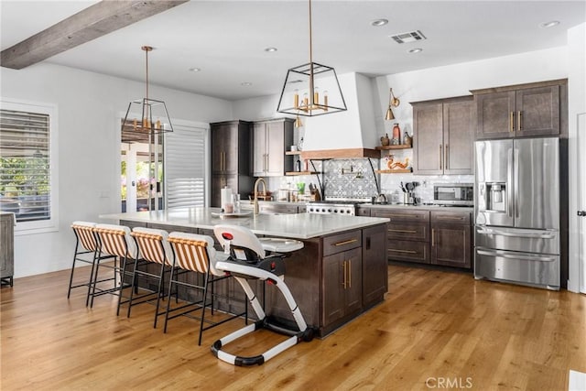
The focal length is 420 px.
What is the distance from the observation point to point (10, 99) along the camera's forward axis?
5.41m

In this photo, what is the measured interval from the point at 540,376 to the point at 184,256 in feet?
8.55

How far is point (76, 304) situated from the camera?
13.9 ft

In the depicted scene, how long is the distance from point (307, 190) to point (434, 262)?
8.89 ft

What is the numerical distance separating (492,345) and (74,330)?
3.32 metres

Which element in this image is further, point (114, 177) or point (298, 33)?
point (114, 177)

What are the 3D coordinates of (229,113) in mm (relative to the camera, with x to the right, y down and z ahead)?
(-1289, -1669, 8562)

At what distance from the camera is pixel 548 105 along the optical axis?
15.8ft

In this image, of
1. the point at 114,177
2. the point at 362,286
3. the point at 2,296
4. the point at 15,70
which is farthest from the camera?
the point at 114,177

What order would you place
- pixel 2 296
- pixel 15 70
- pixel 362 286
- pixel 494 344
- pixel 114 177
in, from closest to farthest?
pixel 494 344, pixel 362 286, pixel 2 296, pixel 15 70, pixel 114 177

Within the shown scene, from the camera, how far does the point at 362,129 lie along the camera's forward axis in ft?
20.9

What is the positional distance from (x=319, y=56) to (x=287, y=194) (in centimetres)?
285

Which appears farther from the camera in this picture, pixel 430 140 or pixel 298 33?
pixel 430 140

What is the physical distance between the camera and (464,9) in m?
4.05

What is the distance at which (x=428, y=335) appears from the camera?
3.37 m

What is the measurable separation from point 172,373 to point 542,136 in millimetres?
4581

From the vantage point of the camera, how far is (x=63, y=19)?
4203 millimetres

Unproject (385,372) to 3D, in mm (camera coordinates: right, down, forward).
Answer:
(597, 1146, 2742)

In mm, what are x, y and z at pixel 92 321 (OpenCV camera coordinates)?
(-1768, 1112, 3721)

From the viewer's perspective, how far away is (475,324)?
142 inches

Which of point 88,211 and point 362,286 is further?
point 88,211

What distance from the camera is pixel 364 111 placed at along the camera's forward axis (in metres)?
6.50

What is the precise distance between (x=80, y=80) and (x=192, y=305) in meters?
4.00
